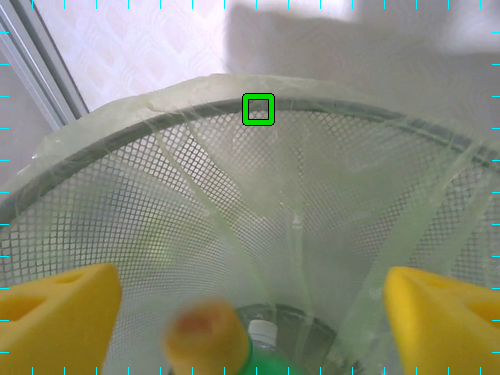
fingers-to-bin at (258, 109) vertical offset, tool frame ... Up: 2.6 cm
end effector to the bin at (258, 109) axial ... 10.1 cm
